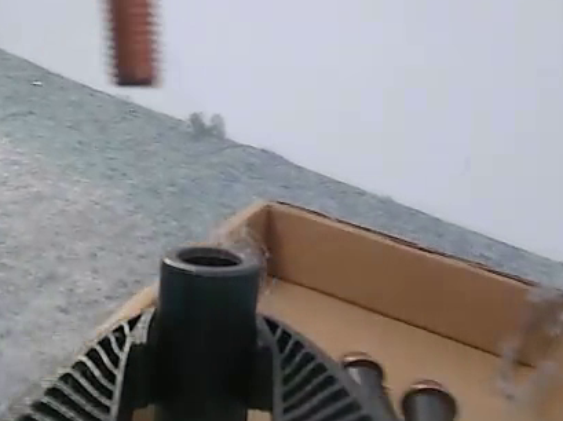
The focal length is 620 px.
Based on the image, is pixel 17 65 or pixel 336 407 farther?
pixel 17 65

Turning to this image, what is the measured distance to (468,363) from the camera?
310 mm

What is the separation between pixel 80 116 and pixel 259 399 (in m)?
0.480

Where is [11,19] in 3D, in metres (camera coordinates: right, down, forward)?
(-0.297, -0.210, 0.664)

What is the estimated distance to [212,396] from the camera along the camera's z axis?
0.387ft

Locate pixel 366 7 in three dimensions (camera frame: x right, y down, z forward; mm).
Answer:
(65, -154, 475)

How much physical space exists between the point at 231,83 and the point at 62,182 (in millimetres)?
200

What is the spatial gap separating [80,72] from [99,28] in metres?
0.057

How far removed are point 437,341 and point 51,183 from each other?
26.1 centimetres

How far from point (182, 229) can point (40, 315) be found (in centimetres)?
12.6

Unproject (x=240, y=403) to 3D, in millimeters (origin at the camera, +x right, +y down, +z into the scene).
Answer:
(-8, 38, 122)

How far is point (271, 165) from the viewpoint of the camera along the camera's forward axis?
530 millimetres

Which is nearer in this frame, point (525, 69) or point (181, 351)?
point (181, 351)

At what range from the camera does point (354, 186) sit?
0.524 meters

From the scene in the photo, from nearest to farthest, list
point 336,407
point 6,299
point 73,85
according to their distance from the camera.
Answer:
point 336,407, point 6,299, point 73,85

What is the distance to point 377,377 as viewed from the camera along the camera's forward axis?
262 mm

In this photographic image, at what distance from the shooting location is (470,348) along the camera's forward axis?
32.3cm

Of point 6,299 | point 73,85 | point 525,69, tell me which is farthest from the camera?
point 73,85

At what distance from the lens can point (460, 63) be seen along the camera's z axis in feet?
1.502

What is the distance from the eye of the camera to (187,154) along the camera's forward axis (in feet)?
1.687

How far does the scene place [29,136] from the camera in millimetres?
477

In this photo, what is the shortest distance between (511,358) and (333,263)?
3.83 inches

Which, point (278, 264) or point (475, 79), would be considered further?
point (475, 79)
